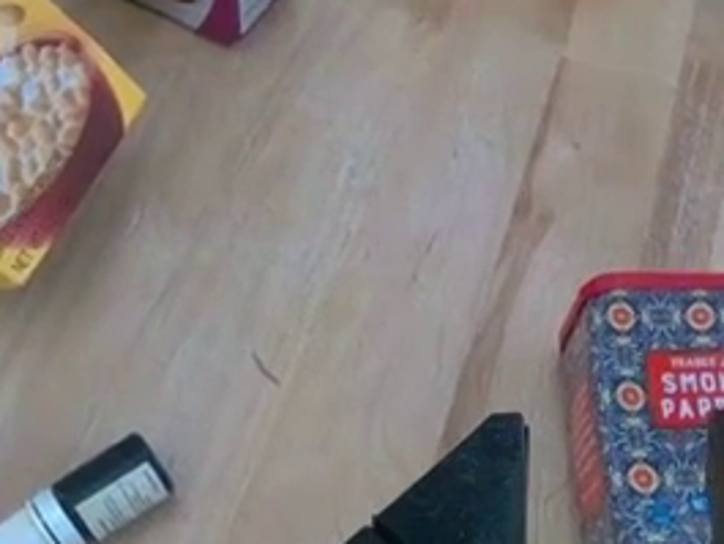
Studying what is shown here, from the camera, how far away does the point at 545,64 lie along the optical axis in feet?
1.09

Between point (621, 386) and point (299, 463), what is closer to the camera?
point (621, 386)

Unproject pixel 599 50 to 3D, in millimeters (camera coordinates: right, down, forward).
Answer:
(93, -87, 339)

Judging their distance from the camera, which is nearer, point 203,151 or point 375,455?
point 375,455

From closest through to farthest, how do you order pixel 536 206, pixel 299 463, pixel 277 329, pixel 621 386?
pixel 621 386 → pixel 299 463 → pixel 277 329 → pixel 536 206

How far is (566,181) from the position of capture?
1.004ft

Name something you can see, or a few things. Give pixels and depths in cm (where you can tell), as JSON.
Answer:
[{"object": "small dark dropper bottle", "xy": [72, 512], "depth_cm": 23.0}, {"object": "red paprika tin", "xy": [689, 416]}]

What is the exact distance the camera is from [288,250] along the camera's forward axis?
28.9 centimetres

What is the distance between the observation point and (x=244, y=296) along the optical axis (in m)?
0.28

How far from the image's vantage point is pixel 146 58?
1.069 feet

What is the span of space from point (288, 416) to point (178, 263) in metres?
0.06

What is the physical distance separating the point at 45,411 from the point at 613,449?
15.5 centimetres

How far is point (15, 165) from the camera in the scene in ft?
0.83

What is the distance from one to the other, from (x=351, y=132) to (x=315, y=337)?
7.9 centimetres

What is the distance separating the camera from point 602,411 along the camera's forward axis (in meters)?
0.22

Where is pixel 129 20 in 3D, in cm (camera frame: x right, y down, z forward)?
(-8.0, -8.9, 33.4)

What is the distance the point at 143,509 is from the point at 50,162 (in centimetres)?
9.7

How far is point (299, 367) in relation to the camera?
0.27m
